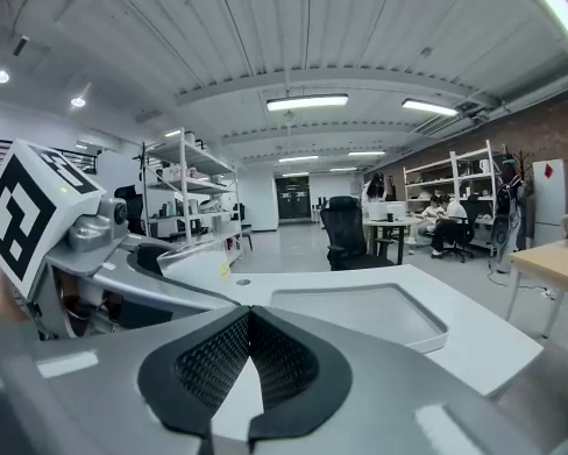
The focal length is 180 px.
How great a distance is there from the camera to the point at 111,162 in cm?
449.8

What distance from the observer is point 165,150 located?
1.571m

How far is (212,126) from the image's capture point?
122.13 inches

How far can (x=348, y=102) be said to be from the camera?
2775mm

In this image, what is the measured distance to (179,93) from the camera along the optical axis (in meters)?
1.852

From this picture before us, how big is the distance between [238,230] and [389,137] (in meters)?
4.813

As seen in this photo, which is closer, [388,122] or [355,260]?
[355,260]

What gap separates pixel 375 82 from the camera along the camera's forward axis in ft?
6.018

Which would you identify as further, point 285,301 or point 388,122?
point 388,122

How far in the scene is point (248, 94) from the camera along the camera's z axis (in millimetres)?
2306

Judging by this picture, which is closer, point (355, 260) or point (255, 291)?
point (255, 291)

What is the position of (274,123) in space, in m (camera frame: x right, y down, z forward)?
(-0.159, -2.221, 3.454)

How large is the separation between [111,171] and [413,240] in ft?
30.132

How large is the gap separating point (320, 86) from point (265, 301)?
2958 mm

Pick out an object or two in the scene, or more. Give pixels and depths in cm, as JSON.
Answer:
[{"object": "tray", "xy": [360, 311], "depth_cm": 37.9}]

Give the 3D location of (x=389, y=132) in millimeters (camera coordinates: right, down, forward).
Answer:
(2593, -2252, 3719)

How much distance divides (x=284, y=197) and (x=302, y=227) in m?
1.045

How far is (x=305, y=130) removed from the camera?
3683 mm
